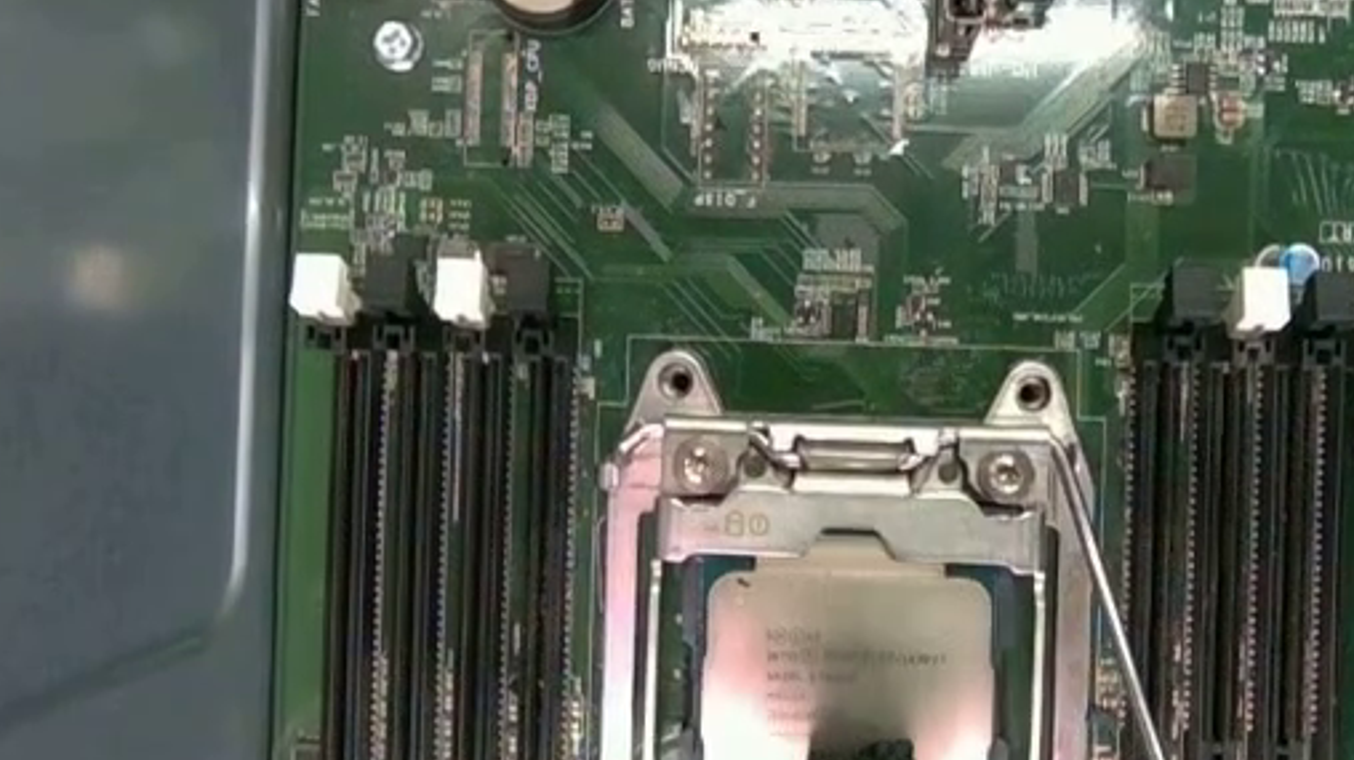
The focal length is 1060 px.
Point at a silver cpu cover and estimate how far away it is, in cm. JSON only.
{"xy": [878, 572], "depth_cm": 15.9}
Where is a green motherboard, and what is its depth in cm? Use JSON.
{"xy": [766, 166], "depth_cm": 16.8}
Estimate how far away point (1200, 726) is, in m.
0.16
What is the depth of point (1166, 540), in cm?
16.3
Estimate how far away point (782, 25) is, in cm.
16.8
